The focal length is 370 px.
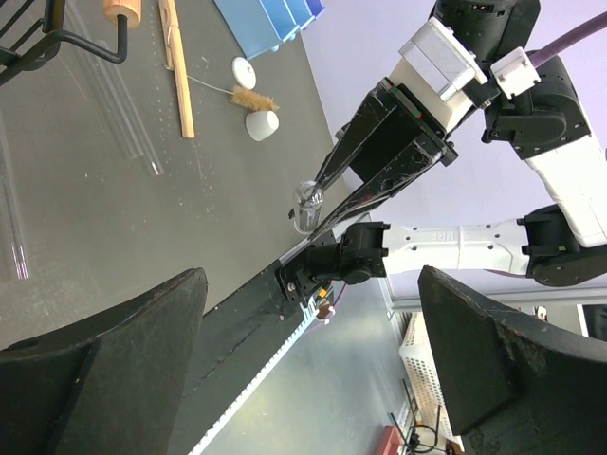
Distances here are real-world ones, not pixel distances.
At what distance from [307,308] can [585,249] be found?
1.309 ft

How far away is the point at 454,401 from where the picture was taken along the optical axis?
11.2 centimetres

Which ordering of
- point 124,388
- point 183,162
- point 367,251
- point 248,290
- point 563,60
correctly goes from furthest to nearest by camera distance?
point 563,60
point 367,251
point 248,290
point 183,162
point 124,388

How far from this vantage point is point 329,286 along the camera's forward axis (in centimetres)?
69.7

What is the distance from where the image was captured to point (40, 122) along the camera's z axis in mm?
326

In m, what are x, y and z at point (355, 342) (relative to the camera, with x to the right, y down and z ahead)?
(0.095, 0.233, 0.753)

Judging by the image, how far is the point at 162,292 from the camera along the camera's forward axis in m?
0.112

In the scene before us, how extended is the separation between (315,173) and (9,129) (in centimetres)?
50.4

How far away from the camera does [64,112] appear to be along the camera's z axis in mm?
345

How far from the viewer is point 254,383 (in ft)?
1.619

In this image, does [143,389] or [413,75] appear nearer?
[143,389]

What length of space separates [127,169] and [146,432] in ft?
1.145

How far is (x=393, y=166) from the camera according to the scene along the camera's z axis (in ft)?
0.896

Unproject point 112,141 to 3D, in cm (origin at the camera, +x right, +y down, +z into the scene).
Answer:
(-20.3, -9.0, 38.2)

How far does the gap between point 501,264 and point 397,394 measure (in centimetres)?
52.4

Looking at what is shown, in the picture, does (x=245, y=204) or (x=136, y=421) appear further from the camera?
(x=245, y=204)

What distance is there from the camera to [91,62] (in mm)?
375
